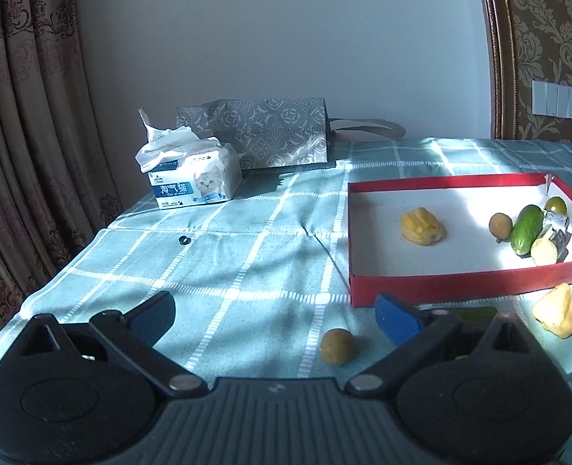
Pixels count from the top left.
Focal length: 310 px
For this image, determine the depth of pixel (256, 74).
76.0 cm
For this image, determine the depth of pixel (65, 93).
72.4 cm
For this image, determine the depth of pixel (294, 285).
28.5 cm
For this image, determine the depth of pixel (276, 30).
68.4 cm
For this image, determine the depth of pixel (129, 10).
69.6 cm
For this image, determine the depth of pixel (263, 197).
46.4 cm
